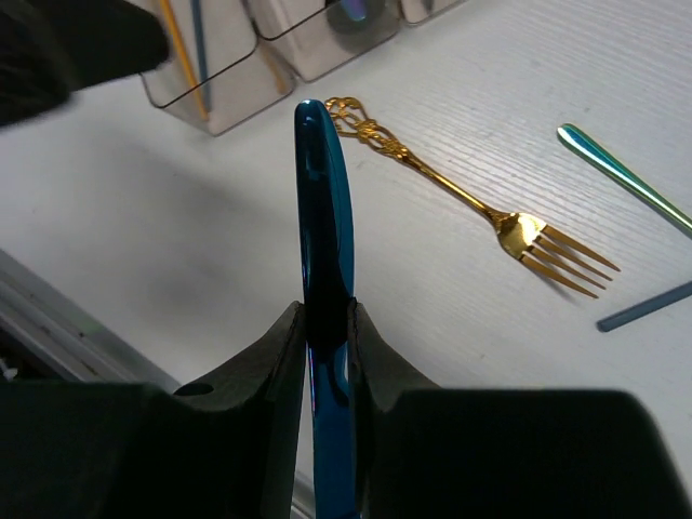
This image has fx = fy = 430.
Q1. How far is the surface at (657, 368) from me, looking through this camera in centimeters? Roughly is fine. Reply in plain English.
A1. In camera coordinates, the surface at (657, 368) has a depth of 23 cm.

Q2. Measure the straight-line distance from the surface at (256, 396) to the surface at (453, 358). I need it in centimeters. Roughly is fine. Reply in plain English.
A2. Taking depth into account, the surface at (256, 396) and the surface at (453, 358) are 21 cm apart.

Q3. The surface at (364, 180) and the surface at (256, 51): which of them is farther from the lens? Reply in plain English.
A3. Comparing the surface at (256, 51) and the surface at (364, 180), the more distant object is the surface at (364, 180).

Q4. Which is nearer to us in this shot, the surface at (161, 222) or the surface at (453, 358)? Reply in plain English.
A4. Weighing the surface at (161, 222) against the surface at (453, 358) for camera distance, the nearer is the surface at (453, 358).

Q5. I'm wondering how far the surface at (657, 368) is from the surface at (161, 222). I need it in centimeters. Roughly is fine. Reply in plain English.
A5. The straight-line distance between the surface at (161, 222) and the surface at (657, 368) is 34 cm.

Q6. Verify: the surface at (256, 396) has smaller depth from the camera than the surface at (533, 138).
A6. yes

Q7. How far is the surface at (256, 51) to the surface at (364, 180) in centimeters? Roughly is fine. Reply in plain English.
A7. Straight-line distance, the surface at (256, 51) to the surface at (364, 180): 10 cm.

